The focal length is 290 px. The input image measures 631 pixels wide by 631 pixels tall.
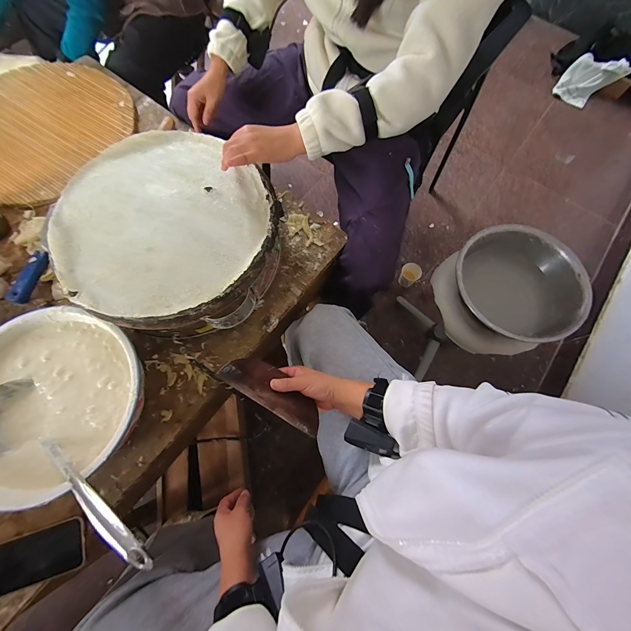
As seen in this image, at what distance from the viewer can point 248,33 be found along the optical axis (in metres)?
0.615

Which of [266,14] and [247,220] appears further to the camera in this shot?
[266,14]

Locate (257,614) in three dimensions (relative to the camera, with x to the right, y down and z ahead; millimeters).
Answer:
(-67, 345, 340)

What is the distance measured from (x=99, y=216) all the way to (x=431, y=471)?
61.3 centimetres

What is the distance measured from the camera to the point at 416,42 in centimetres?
41.4

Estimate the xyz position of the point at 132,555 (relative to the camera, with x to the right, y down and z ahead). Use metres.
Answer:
(-0.217, 0.285, 0.350)

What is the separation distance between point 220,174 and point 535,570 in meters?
0.618

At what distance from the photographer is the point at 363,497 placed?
0.958ft

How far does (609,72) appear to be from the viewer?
144.5 centimetres

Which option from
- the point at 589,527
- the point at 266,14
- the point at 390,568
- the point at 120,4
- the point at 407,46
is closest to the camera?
the point at 589,527

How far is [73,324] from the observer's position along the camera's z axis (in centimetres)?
51.5

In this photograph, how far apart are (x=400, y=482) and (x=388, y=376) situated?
241 millimetres

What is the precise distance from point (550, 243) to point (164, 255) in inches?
29.76

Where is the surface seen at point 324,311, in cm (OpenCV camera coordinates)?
(1.7, -0.8, 59.3)

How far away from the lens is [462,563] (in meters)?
0.193

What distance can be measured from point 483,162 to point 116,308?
5.360 feet

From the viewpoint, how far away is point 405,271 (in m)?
1.112

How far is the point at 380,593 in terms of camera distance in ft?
0.769

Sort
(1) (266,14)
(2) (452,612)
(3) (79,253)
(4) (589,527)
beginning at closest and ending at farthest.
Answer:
(4) (589,527) → (2) (452,612) → (3) (79,253) → (1) (266,14)

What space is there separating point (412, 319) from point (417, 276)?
0.163m

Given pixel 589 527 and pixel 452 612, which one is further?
pixel 452 612

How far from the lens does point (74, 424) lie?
467 millimetres

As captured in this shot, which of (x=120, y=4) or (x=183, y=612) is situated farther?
(x=120, y=4)
